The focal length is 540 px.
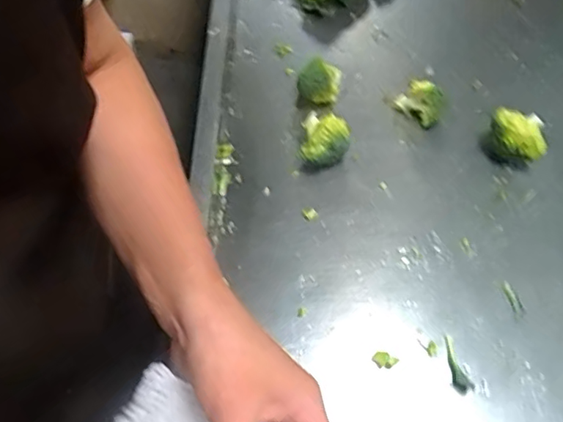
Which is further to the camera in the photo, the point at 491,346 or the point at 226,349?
the point at 491,346

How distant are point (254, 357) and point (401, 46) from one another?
21.15 inches

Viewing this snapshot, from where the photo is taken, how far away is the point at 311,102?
0.628m

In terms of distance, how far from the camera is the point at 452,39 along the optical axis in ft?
2.480

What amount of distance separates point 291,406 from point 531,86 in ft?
1.768

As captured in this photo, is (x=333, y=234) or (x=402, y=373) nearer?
(x=402, y=373)

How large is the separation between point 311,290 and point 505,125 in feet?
0.911

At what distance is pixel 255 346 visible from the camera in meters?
0.299

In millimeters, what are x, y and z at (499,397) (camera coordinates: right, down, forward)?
(190, 163, 478)

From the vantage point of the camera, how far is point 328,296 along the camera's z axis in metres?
0.517

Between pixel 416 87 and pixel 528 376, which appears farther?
pixel 416 87

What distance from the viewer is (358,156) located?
0.609 metres

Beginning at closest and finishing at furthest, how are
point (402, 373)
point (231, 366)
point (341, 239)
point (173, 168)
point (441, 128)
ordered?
point (231, 366)
point (173, 168)
point (402, 373)
point (341, 239)
point (441, 128)

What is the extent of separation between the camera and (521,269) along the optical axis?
540 mm

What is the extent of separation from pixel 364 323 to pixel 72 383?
10.08 inches

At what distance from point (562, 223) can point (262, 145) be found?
331 mm

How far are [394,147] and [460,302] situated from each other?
0.630ft

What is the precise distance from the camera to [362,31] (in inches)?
28.30

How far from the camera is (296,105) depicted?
64.1 cm

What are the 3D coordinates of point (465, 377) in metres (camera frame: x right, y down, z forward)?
(0.163, 0.148, 0.485)

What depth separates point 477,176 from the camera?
1.961 feet

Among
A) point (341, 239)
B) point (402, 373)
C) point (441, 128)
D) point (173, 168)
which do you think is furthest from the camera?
point (441, 128)

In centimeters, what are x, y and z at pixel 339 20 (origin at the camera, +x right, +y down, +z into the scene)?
(7.6, -25.2, 72.4)
